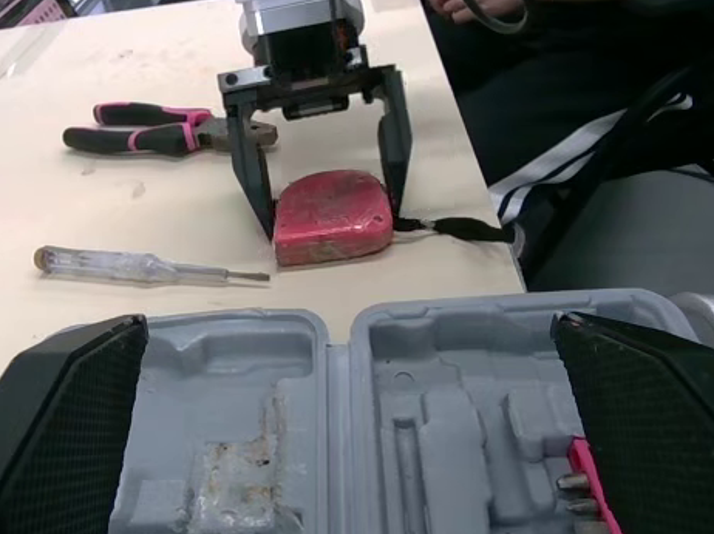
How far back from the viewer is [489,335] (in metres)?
0.23

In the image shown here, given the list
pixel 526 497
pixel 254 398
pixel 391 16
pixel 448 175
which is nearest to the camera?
pixel 526 497

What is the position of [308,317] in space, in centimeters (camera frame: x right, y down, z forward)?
(-2.0, 2.0, 23.8)

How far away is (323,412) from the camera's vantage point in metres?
0.21

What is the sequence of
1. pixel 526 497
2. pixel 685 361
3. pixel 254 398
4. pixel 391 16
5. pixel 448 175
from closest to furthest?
pixel 685 361, pixel 526 497, pixel 254 398, pixel 448 175, pixel 391 16

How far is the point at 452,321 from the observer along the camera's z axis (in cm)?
23.2

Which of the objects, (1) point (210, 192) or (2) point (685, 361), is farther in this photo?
(1) point (210, 192)

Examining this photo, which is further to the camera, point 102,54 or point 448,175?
point 102,54

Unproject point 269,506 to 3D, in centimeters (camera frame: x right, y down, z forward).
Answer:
(-2.8, 7.5, 18.4)

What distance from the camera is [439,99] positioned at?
404 millimetres

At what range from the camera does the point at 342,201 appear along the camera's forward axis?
1.003 ft

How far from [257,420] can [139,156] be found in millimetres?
243

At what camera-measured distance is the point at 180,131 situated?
0.38 meters

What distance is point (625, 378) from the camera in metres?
0.09

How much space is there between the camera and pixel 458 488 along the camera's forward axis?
0.18 m

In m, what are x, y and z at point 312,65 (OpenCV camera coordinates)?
(-0.021, -0.092, 0.279)

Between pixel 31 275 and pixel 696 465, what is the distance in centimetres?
31.0

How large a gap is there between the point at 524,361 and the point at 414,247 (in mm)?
85

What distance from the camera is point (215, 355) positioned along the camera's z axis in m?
0.24

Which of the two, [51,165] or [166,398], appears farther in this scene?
[51,165]

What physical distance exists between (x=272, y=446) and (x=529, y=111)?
75.6cm

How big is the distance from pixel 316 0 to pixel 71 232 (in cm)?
18.2

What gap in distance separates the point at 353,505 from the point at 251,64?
0.40 metres
